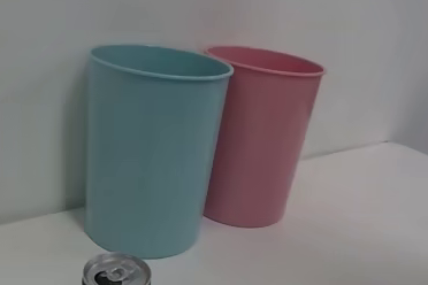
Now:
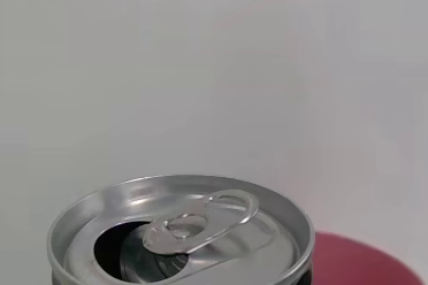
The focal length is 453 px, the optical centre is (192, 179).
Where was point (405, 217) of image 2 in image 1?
[341, 55]
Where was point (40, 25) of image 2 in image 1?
out of view
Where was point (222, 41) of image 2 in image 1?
out of view
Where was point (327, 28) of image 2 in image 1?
out of view
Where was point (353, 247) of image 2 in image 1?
[287, 56]
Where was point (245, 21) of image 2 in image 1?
out of view
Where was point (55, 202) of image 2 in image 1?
out of view
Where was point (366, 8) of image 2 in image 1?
out of view
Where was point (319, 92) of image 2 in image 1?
out of view
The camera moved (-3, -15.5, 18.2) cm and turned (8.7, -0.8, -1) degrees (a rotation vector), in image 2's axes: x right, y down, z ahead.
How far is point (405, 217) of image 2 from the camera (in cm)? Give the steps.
Same point in image 1: (341, 55)
Lens distortion: small
Without the rotation = (341, 55) rotated by (-8.7, 0.8, 1) degrees = (345, 129)
Shift in y = 129 - 217 = -88 px
Pixels from centre = 129 - 179 = -50 px
Depth = (focal length * move down - pixels from centre * move ahead) / shift = (453 * (-15.5) - (-50) * 18.2) / (-88) = (-7021.5 - (-910)) / (-88) = -6111.5 / (-88) = 69.4 cm
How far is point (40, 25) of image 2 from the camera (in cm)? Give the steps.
Same point in image 1: out of view, so can't triangulate
Depth by eye ~ 29.7 cm
